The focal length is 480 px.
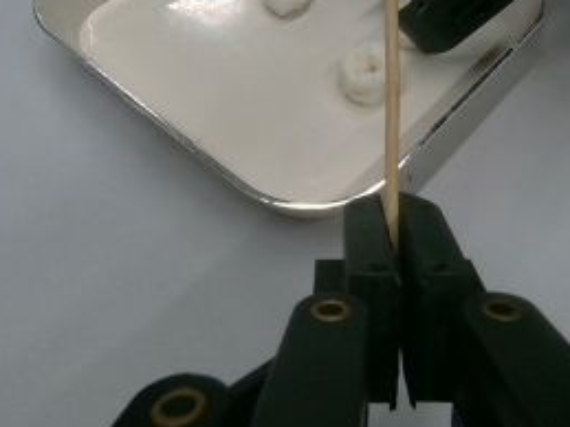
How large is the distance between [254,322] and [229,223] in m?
0.033

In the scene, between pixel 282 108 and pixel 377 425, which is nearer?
pixel 377 425

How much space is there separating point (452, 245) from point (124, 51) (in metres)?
0.155

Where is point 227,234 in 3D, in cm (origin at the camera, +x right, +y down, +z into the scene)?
(-1.7, 0.6, 14.8)

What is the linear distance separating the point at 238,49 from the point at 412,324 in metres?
0.142

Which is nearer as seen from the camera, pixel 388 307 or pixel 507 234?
pixel 388 307

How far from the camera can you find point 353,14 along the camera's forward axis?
0.195 metres

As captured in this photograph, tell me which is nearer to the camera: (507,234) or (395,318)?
(395,318)

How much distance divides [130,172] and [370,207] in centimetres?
9.4

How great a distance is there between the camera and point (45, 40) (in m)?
0.195

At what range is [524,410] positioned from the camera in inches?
1.95

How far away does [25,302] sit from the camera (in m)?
0.141

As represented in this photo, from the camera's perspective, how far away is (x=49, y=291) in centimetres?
14.2

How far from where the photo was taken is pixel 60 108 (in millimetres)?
177

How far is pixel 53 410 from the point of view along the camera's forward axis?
0.413 feet

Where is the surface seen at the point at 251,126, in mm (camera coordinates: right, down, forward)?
(-11, -30, 168)

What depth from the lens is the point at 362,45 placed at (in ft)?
0.567

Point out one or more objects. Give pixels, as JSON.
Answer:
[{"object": "thin wooden skewer", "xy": [390, 84]}]
